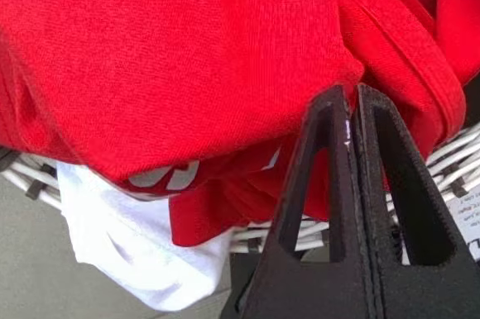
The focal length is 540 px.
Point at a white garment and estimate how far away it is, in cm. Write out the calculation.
Position in the image: (170, 273)
Opposite edges: (62, 203), (218, 283)
Apparent size = √((218 − 62)² + (283 − 203)²) = 175 px
True size ≈ 8.8 cm
Distance from the camera = focal length × true size ÷ apparent size = 540 × 8.8 ÷ 175 = 27.2 cm
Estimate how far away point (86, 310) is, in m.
0.726
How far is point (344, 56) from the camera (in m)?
0.131
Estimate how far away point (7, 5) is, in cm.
12.3
